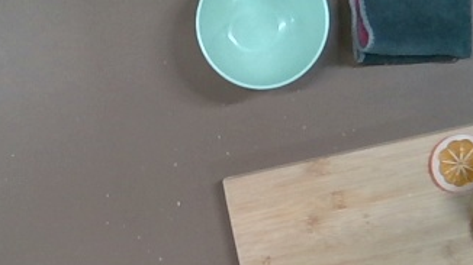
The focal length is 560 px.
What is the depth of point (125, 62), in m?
0.567
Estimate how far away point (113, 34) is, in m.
0.563
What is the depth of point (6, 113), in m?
0.577
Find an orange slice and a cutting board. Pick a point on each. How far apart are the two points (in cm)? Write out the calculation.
Orange slice: pixel (460, 155), depth ≈ 55.0 cm
Cutting board: pixel (360, 255), depth ≈ 57.0 cm
Gap in the image plane ≈ 13.7 cm
Depth gap = 57.0 − 55.0 = 2.0 cm
Distance = √(gap in the image plane² + depth gap²) = √(13.7² + 2.0²) = 13.8 cm
